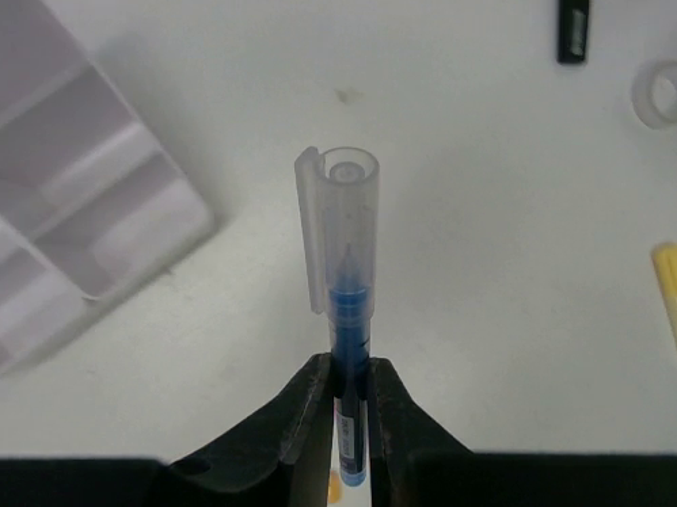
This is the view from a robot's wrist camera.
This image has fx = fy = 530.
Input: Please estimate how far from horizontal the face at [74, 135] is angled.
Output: 89°
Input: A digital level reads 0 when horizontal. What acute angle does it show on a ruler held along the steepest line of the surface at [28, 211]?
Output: 89°
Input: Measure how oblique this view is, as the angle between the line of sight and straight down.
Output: 5°
